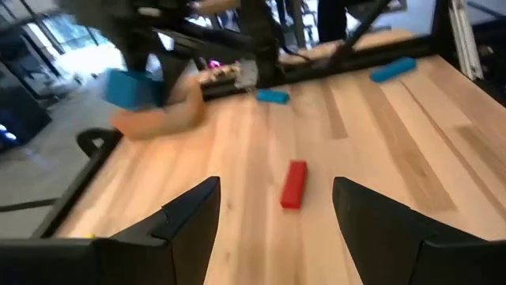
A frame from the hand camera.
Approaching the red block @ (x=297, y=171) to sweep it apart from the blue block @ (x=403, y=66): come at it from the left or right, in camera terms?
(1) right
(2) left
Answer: 1
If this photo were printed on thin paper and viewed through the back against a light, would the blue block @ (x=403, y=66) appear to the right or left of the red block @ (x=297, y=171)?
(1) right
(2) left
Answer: 2
